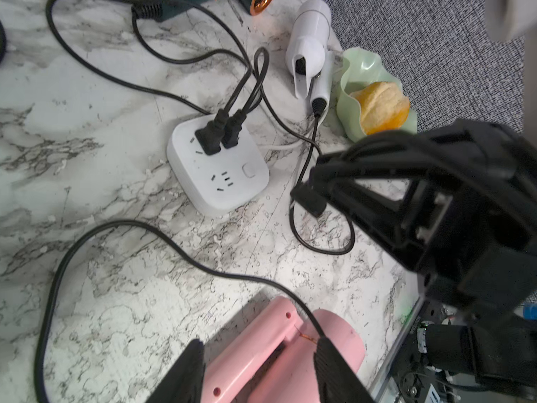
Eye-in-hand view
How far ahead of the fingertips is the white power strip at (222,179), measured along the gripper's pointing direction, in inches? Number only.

6.8

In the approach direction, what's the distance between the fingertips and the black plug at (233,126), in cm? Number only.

19.0

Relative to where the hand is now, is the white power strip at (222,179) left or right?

left

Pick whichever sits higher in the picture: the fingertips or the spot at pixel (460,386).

The fingertips.

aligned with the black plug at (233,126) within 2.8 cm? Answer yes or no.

No.

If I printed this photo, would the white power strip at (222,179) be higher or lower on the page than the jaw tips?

Higher.

